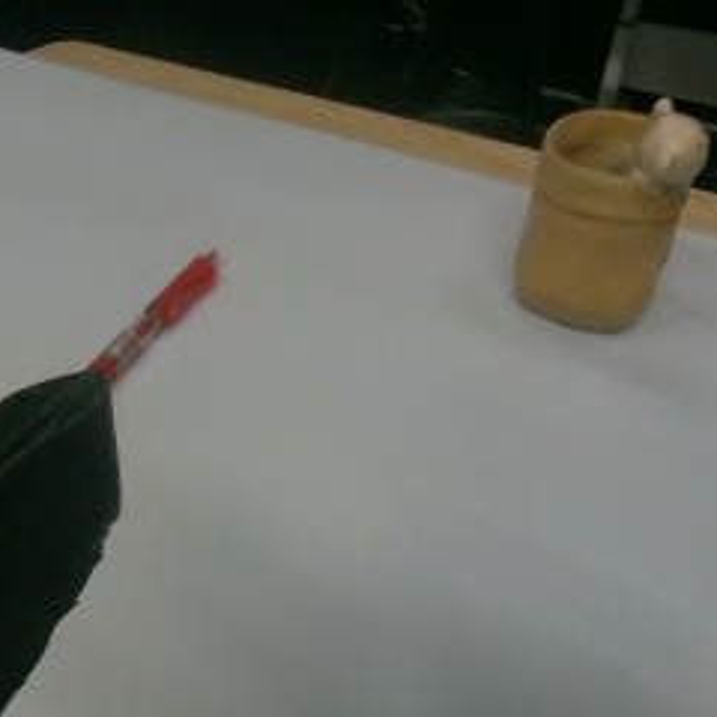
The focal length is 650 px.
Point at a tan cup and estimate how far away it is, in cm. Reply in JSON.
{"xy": [598, 231], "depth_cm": 28.4}
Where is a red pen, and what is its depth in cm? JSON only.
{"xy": [192, 282], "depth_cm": 32.7}
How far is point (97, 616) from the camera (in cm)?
20.9
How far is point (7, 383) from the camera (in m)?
0.283
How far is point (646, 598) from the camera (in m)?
0.219
